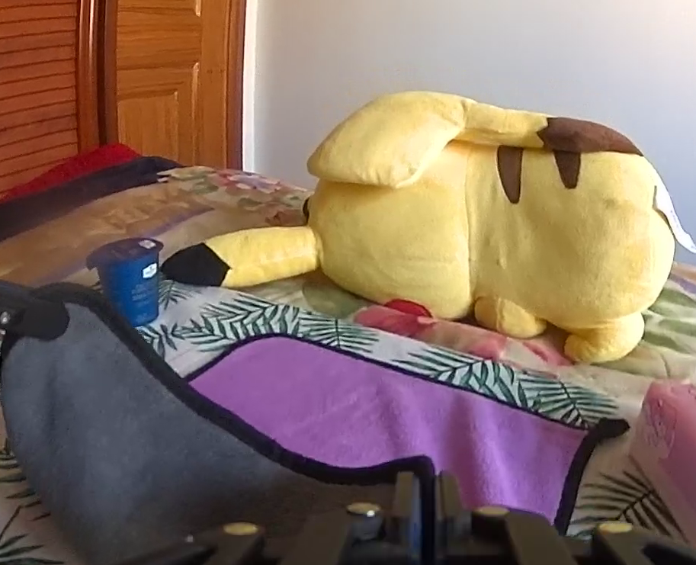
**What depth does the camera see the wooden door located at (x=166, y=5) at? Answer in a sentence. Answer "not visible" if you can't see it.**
The wooden door located at (x=166, y=5) lies at roughly 148.1 centimeters from the camera.

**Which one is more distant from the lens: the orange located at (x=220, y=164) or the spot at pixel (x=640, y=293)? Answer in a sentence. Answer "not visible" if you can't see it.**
not visible

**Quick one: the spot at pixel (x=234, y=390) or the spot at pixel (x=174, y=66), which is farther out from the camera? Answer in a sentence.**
Of the pair the spot at pixel (x=174, y=66) and the spot at pixel (x=234, y=390), the one farther out is the spot at pixel (x=174, y=66).

